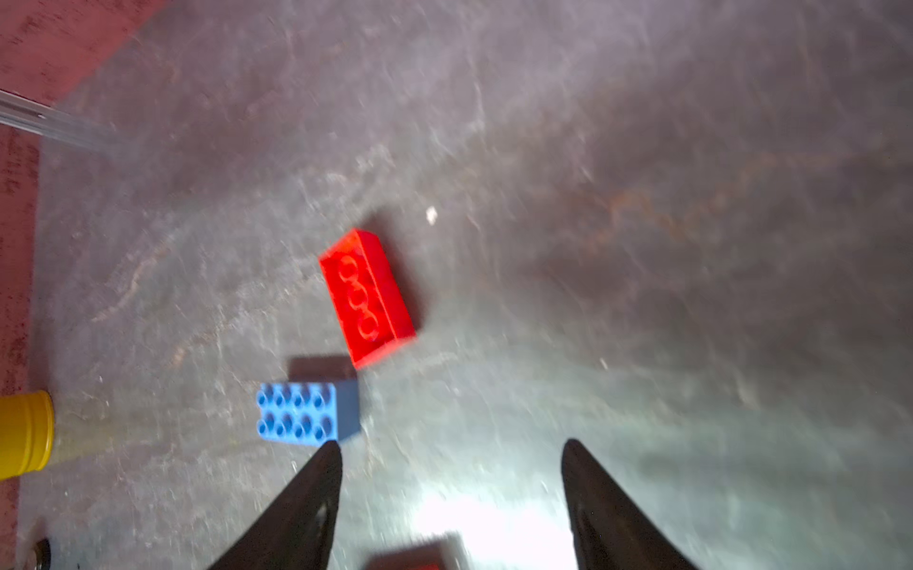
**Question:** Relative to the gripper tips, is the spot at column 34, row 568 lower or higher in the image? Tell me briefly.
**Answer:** The spot at column 34, row 568 is lower in the image.

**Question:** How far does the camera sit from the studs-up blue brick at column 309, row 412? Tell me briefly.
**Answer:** Depth: 18.7 cm.

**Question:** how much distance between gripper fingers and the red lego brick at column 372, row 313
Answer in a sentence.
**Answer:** It's 9.1 cm.

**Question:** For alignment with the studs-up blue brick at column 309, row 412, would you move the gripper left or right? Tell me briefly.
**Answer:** Left, I think.

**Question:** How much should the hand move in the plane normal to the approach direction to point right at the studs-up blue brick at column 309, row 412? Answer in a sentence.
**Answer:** It's 8.4 cm to the left and 6.1 cm down.

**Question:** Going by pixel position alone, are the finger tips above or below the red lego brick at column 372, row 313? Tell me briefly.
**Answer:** In the image, the finger tips are below the red lego brick at column 372, row 313.

